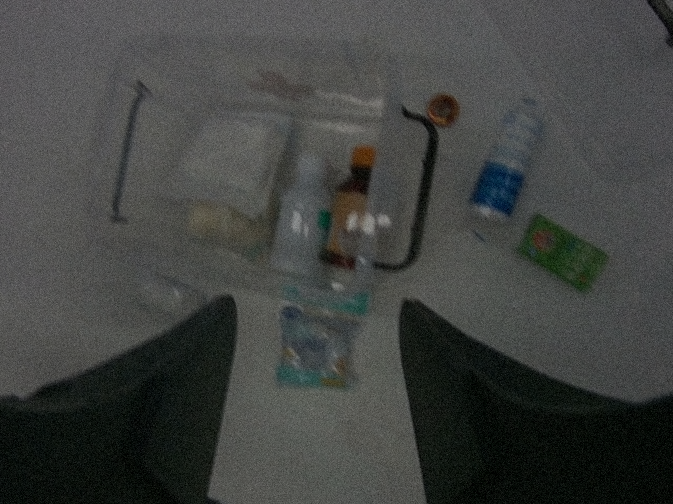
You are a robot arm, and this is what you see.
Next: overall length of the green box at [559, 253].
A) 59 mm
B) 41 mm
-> A
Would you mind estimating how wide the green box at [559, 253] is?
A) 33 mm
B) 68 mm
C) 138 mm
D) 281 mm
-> A
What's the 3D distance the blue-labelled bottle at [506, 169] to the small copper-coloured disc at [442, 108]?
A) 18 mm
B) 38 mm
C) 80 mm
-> C
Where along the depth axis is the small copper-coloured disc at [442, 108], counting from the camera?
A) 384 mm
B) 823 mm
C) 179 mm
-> A
